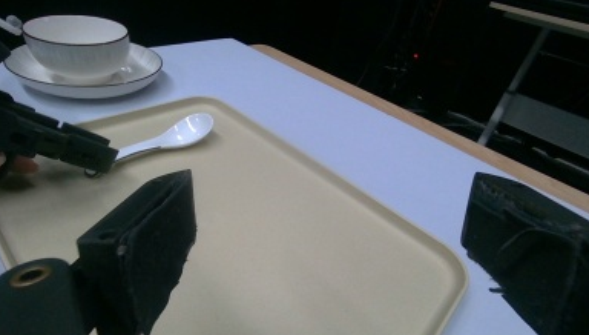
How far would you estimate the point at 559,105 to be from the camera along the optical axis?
156.6cm

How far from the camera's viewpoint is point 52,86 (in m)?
0.382

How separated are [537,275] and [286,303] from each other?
189 mm

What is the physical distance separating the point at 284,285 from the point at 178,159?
7.06 inches

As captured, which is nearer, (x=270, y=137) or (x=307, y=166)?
(x=307, y=166)

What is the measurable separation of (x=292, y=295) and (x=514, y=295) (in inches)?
7.23

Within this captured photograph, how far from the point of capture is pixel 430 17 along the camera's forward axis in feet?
5.851

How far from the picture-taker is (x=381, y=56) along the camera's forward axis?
170.2 cm

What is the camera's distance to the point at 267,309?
0.227m

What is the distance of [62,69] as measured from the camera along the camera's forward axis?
0.389m

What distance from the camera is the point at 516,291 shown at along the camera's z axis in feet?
0.242

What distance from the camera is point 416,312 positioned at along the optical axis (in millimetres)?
242

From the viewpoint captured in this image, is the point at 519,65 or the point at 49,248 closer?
the point at 49,248

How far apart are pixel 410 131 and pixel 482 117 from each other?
153.1 cm

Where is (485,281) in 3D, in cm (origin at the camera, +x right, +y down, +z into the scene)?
(16.2, 9.7, 27.8)

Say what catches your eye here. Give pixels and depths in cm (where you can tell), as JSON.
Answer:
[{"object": "white plate", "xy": [144, 68], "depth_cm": 47.7}, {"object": "white ceramic spoon", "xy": [175, 135], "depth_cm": 36.0}, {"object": "beige tray", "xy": [293, 243], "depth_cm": 27.8}, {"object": "white bowl", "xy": [74, 40]}]

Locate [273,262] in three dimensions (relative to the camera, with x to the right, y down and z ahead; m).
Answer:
(-0.016, 0.074, 0.260)

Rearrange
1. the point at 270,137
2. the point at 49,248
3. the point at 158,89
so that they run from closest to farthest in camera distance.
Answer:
the point at 49,248 → the point at 270,137 → the point at 158,89
